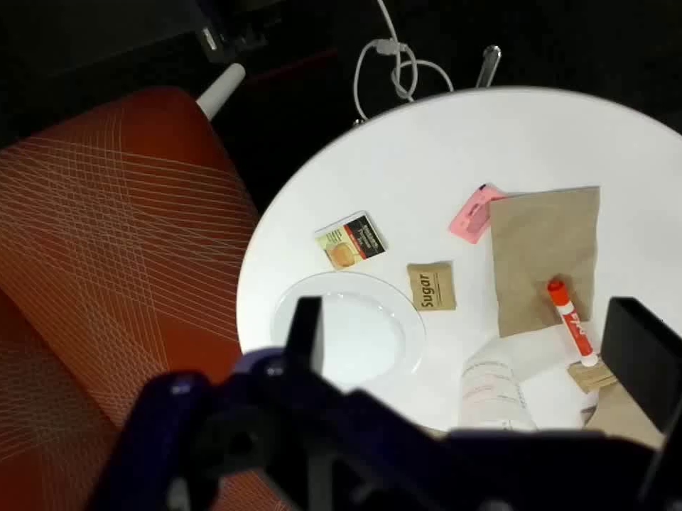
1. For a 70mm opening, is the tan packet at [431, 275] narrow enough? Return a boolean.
True
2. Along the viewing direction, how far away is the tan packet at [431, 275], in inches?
Somewhere near 22.6in.
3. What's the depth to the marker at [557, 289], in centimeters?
That's 55.2cm.
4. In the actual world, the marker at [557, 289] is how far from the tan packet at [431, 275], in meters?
0.133m or so.
